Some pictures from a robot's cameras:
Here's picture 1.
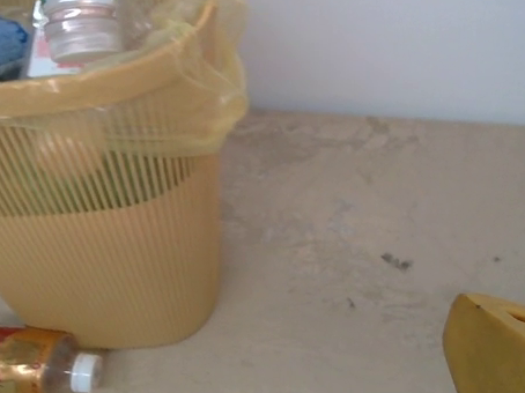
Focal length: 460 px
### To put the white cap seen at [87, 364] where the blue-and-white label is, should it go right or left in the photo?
left

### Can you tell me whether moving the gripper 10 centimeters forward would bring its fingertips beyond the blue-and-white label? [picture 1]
no

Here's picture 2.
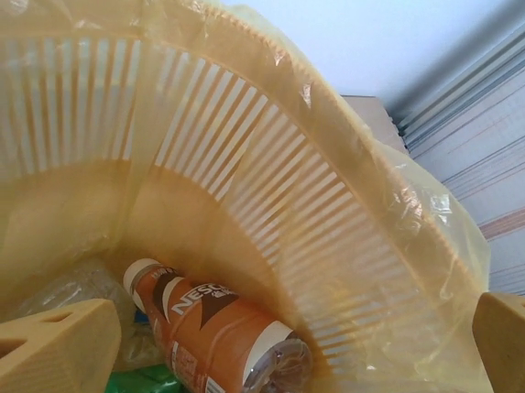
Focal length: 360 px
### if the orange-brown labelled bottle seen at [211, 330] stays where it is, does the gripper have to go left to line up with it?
yes

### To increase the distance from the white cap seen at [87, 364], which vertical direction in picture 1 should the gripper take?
up

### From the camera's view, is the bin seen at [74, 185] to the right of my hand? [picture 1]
no

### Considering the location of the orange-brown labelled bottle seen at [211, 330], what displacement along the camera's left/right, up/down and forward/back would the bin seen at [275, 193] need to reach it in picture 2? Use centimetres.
left: 3.6 centimeters, down: 7.5 centimeters, forward: 1.4 centimeters

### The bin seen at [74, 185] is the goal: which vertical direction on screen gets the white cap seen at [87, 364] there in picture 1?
up

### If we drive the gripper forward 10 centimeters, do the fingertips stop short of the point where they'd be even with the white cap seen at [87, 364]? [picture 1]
yes

